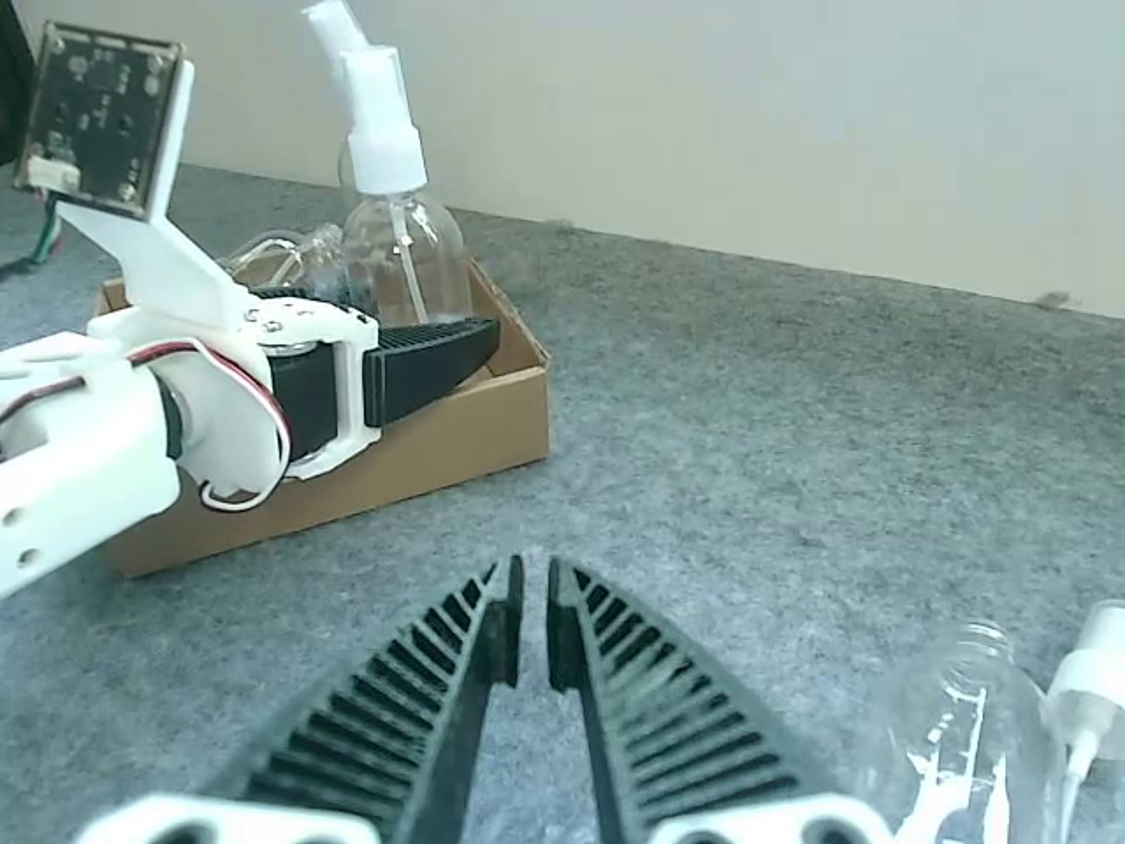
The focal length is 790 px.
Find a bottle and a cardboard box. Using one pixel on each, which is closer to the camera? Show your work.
Bottle: pixel (958, 751), depth ≈ 20.7 cm
Cardboard box: pixel (486, 429), depth ≈ 28.4 cm
Compare the depths: 20.7 < 28.4
Answer: bottle
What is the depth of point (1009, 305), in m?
0.388
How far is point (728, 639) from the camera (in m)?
0.237
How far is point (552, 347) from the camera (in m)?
0.372
